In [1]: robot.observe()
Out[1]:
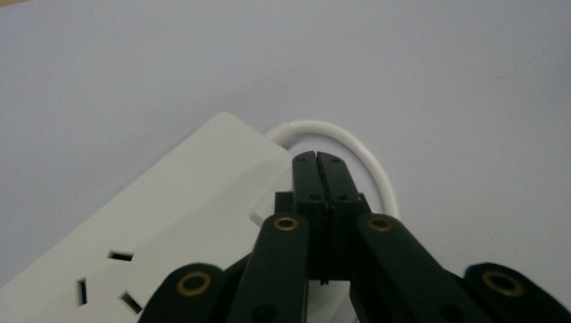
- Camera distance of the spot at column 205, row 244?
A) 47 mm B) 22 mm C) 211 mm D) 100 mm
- D
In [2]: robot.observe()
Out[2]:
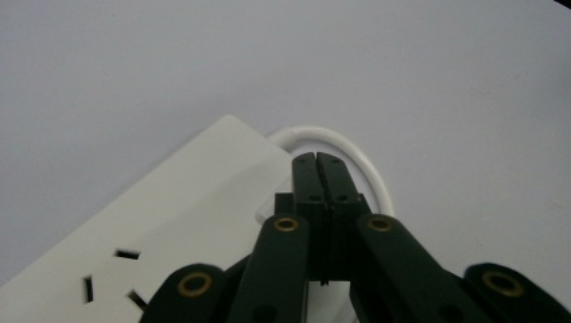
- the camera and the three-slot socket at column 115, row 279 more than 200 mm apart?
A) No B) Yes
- A
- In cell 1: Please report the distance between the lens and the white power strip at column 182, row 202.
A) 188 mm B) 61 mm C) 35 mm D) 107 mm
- D
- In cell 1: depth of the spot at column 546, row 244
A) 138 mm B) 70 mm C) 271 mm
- A
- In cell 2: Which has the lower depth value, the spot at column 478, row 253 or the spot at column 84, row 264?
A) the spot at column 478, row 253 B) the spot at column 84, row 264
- B
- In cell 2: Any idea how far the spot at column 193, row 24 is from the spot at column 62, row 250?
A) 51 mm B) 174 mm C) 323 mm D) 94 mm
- B
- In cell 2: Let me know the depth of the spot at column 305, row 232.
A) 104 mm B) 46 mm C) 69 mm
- C
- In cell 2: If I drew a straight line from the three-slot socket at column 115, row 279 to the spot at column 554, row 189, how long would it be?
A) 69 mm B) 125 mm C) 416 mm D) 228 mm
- D
